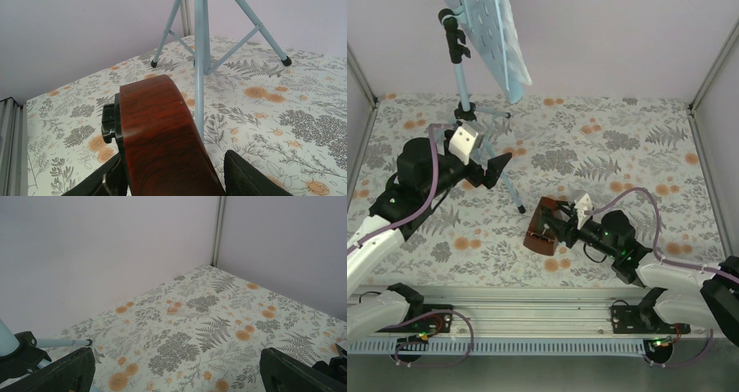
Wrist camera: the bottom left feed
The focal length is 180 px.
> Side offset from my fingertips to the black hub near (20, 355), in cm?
16.1 centimetres to the left
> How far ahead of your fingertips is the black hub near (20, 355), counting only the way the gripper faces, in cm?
6.3 centimetres
